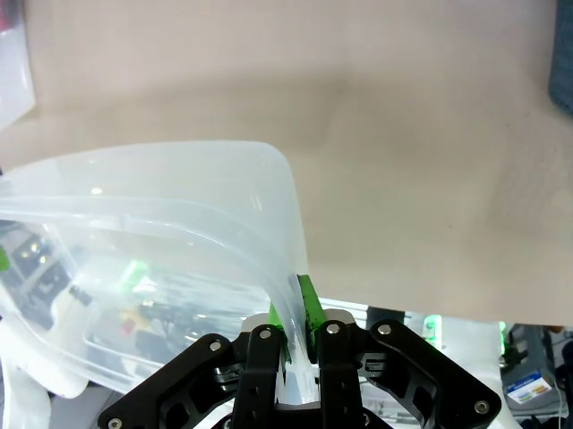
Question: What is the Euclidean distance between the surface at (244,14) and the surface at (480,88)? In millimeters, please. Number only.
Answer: 229

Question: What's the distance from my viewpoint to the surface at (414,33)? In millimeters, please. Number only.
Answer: 235

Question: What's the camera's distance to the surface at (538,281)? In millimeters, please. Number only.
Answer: 332

